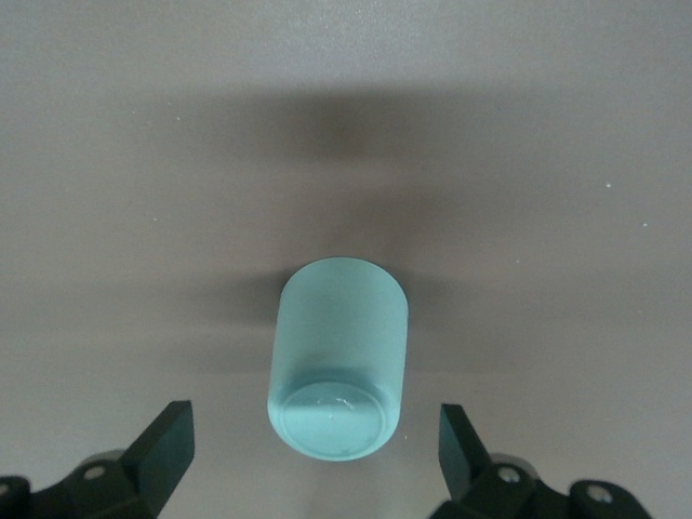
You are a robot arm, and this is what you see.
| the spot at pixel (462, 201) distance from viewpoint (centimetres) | 22 |
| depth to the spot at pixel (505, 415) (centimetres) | 28 |
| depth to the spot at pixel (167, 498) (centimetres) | 13 |
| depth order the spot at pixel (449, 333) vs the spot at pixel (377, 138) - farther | spot at pixel (449, 333) |
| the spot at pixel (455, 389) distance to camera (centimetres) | 27 |
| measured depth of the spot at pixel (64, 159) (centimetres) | 22 |
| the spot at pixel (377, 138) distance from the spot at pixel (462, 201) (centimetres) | 5 |
